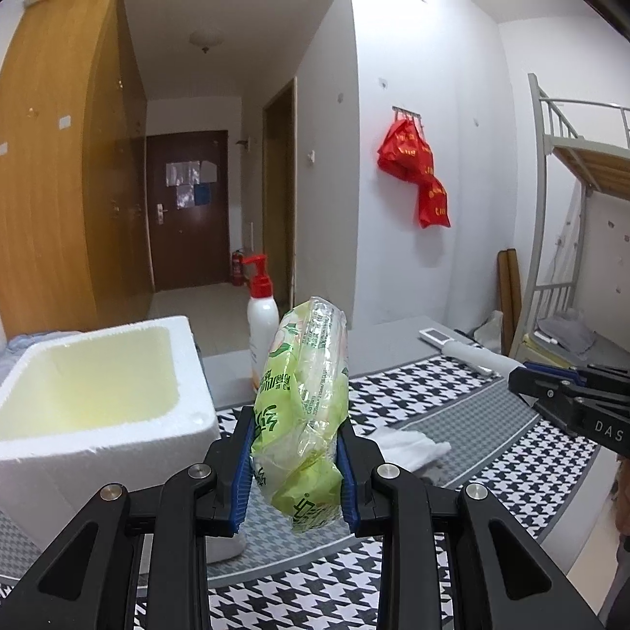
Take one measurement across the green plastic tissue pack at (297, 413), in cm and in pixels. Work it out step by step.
Actual size ≈ 3.3 cm
Edges: (254, 410), (345, 417)
Apparent size = √((345 - 254)² + (417 - 410)²) = 91 px
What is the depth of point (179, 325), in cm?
26.0
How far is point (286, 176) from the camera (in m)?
2.509
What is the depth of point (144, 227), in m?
2.985
